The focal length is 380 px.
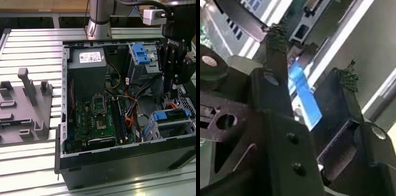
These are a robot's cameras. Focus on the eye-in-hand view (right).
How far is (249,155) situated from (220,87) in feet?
0.083

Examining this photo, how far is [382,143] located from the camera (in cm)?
11.9

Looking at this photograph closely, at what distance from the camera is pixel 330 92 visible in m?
0.144

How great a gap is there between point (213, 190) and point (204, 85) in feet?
0.113

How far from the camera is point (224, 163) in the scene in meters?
0.110

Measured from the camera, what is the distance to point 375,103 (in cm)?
23.6

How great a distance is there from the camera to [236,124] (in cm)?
11.1

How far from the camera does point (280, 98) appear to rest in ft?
0.354

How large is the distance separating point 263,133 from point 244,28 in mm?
82

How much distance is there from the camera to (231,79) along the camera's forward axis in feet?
0.375

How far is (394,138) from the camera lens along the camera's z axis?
1.713 feet

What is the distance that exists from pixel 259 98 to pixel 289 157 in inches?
0.99

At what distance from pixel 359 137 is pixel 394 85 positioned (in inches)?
4.72

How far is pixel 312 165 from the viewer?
8.5cm

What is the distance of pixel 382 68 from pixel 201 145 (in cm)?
23.4

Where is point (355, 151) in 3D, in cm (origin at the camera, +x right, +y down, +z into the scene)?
(1.7, 1.6, 12.0)

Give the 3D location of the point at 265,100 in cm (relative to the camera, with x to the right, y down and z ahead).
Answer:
(-0.9, 0.1, 10.4)

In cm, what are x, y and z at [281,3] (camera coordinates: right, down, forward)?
(-0.8, -4.7, 19.0)
